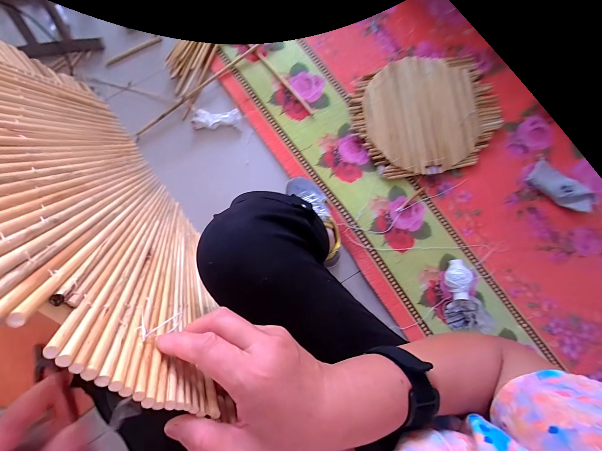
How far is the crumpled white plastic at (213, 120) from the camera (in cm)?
74.1
